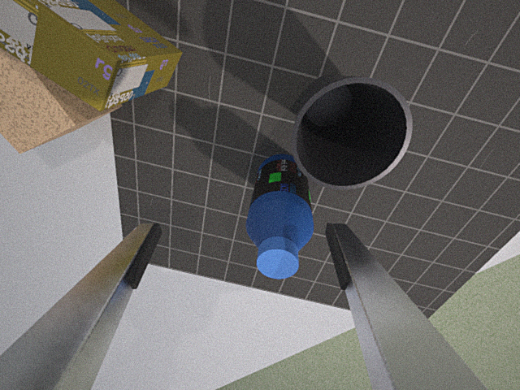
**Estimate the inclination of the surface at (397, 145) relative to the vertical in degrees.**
7 deg.

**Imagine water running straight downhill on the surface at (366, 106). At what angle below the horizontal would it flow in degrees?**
84 deg.

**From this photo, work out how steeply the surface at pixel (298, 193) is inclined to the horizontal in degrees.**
90 deg.

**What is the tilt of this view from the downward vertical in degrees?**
32 deg.

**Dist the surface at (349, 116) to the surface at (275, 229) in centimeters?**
13.4 cm.

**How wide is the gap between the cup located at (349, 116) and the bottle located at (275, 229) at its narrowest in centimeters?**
2.9 cm.

